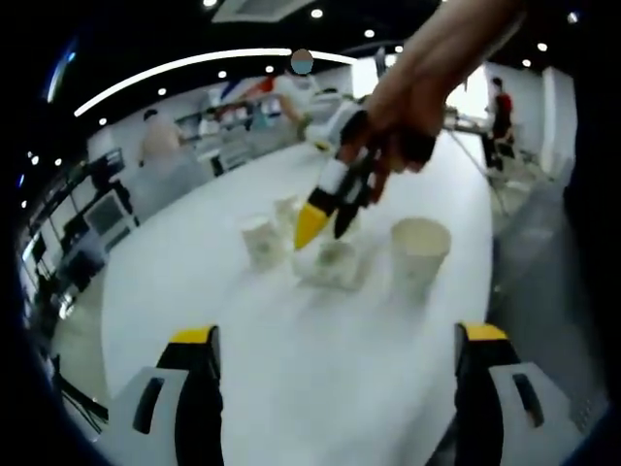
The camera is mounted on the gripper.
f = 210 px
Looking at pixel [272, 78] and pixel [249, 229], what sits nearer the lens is pixel [249, 229].
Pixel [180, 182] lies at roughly 0.852 meters from the camera.
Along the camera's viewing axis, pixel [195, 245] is 0.437 meters out.
